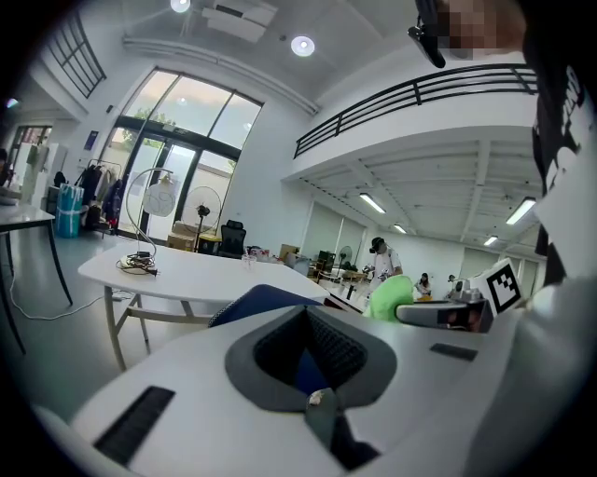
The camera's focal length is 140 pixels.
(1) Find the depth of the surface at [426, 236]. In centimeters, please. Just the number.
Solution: 459
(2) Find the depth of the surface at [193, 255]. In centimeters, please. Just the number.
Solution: 77
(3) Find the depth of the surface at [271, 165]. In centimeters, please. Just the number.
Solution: 340
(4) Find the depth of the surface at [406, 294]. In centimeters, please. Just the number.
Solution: 18
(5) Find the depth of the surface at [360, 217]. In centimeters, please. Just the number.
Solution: 553
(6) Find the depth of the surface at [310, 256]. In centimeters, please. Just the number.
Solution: 454
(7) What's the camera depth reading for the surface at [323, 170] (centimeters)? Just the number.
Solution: 304
